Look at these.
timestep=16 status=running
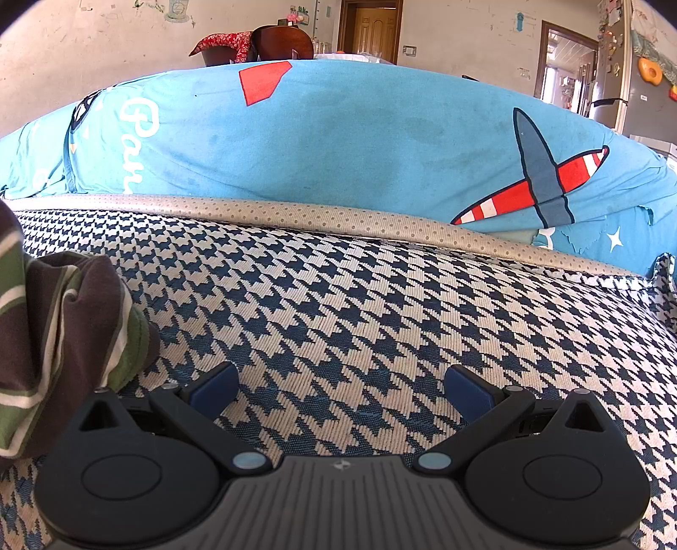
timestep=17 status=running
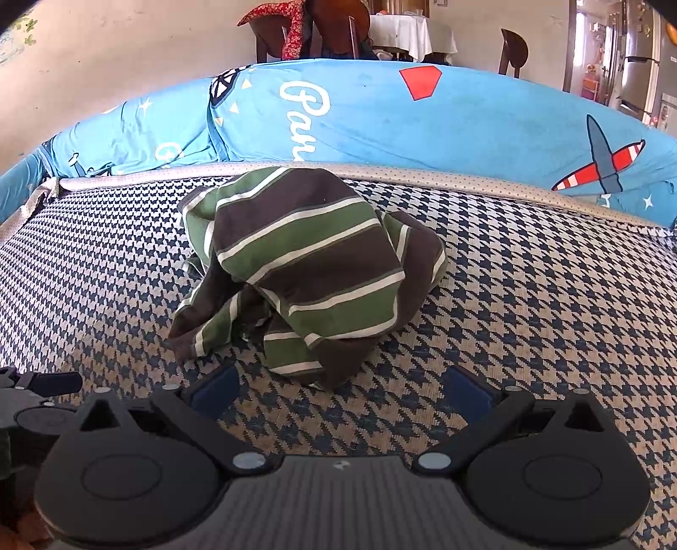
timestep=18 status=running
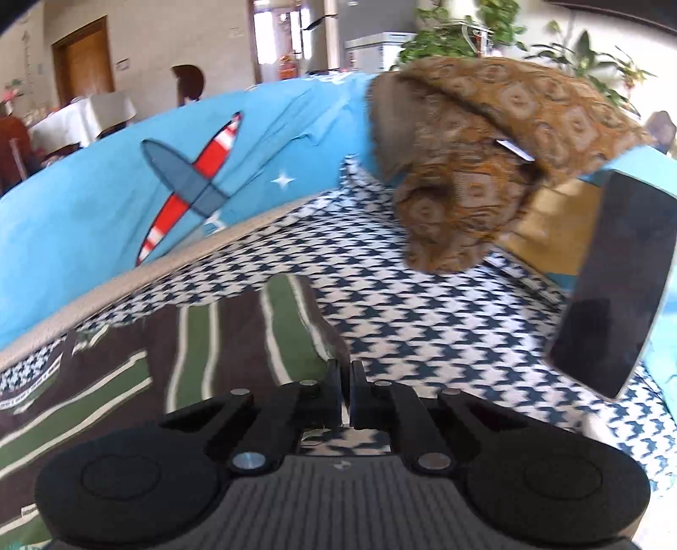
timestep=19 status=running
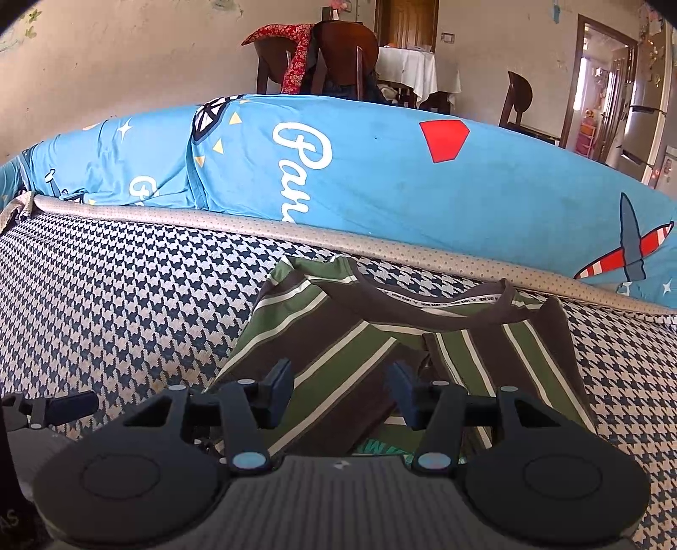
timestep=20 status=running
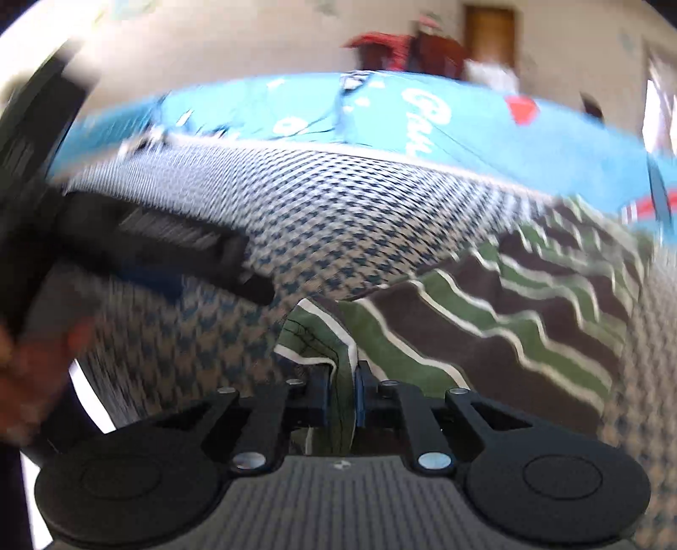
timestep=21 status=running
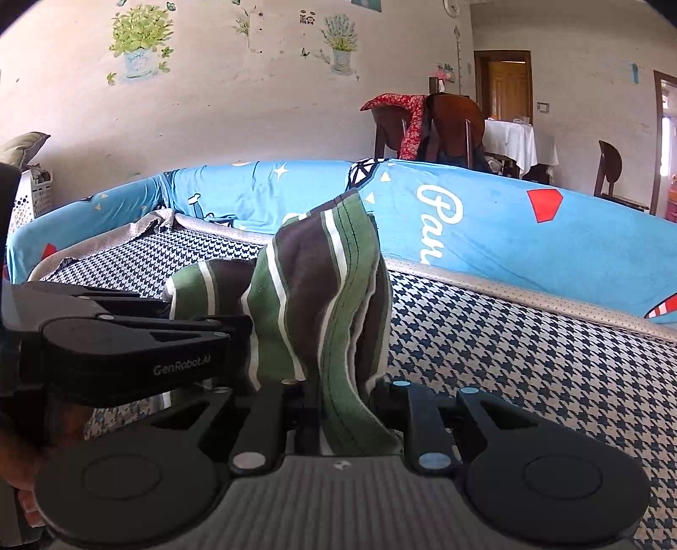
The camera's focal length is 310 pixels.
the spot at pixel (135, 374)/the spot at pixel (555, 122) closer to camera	the spot at pixel (135, 374)
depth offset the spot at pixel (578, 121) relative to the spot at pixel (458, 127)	116 cm
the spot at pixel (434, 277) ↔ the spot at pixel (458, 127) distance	121 cm
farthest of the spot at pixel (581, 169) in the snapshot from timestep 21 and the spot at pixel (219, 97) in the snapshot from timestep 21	the spot at pixel (581, 169) in the snapshot from timestep 21
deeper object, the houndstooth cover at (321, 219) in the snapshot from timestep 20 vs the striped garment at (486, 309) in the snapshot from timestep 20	the houndstooth cover
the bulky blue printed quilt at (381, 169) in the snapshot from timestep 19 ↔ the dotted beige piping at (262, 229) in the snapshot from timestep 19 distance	16 cm
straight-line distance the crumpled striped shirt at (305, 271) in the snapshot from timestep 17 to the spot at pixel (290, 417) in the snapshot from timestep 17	10 cm
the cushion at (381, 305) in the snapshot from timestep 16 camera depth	20 cm
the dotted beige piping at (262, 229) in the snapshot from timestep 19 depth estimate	39 cm
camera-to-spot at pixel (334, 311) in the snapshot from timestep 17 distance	22 cm
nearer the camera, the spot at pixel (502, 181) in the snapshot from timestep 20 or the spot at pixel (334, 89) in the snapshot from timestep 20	the spot at pixel (502, 181) in the snapshot from timestep 20
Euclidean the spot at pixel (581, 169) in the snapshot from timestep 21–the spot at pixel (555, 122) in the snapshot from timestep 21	65 cm
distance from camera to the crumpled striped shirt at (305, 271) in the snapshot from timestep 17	22 cm
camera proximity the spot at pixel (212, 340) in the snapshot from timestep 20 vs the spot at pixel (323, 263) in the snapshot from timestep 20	the spot at pixel (212, 340) in the snapshot from timestep 20
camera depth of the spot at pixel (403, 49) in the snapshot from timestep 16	294 cm
